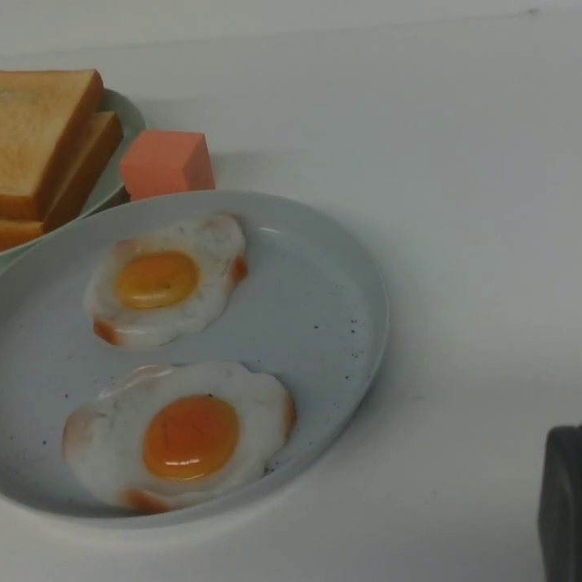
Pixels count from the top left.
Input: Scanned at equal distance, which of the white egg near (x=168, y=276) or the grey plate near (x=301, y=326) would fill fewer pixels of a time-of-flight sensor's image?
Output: The white egg
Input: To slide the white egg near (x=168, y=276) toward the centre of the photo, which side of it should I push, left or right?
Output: Left
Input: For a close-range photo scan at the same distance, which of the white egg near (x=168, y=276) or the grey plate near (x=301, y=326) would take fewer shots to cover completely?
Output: The white egg
